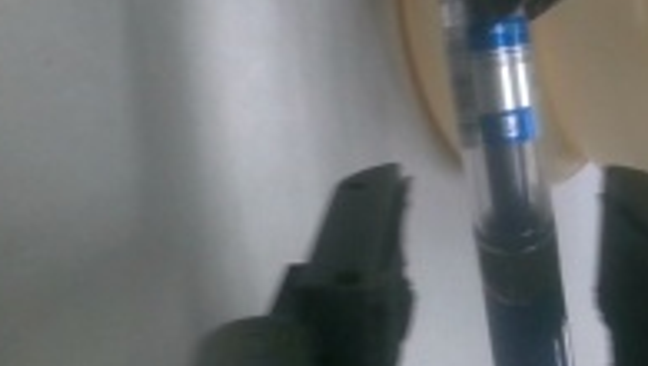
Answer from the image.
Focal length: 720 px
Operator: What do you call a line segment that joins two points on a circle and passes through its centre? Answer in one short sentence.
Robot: It is called a diameter.
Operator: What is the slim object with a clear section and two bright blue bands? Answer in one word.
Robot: Pen
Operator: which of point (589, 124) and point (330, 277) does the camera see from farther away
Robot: point (589, 124)
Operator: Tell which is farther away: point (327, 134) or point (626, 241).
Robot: point (327, 134)
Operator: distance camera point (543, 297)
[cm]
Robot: 8.1
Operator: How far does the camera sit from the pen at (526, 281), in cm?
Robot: 8.4
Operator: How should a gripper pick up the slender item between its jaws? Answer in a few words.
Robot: Close gently around its barrel.
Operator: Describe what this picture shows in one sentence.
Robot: A blurry close-up shows a pen with blue bands between two dark gripper fingers, with a pale surface and a round tan object behind it.
